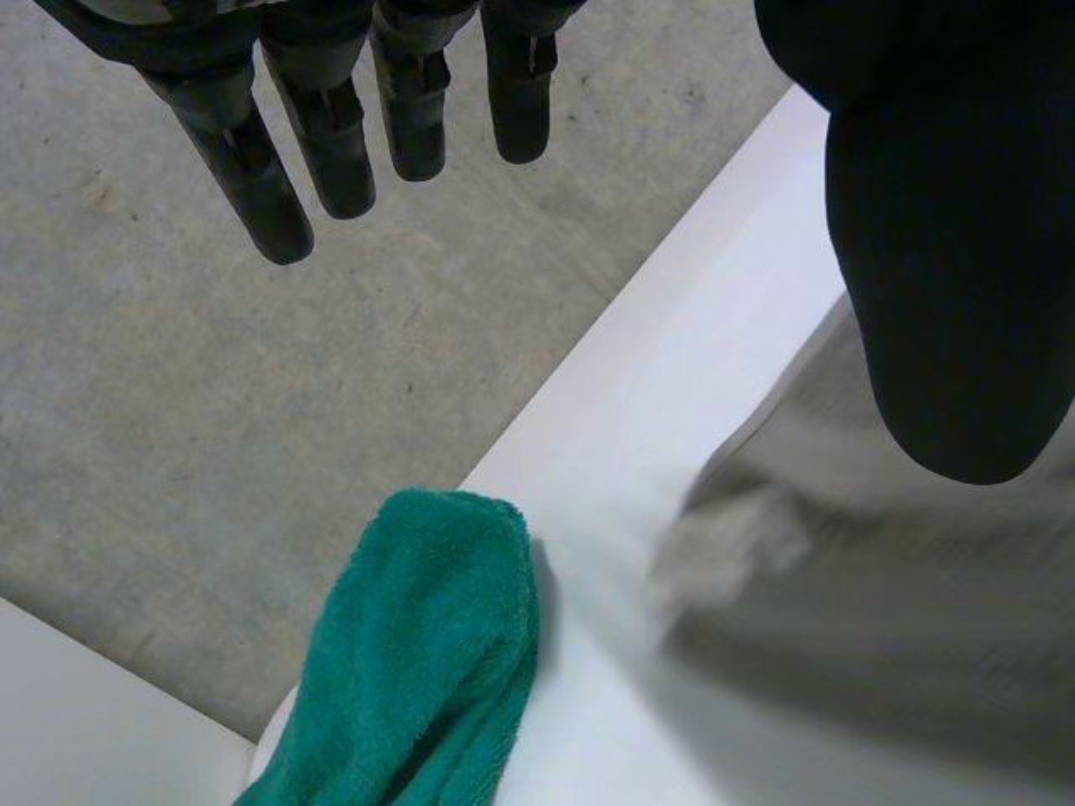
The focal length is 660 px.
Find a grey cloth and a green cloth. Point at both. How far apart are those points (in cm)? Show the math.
Grey cloth: pixel (889, 620), depth ≈ 19.6 cm
Green cloth: pixel (420, 655), depth ≈ 27.8 cm
Offset across the image ≈ 16.0 cm
Depth offset = 27.8 − 19.6 = 8.2 cm
Total distance = √(offset across the image² + depth offset²) = √(16.0² + 8.2²) = 18.0 cm
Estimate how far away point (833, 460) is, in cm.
25.4
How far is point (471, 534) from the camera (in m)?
0.313
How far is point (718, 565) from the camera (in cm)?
27.0
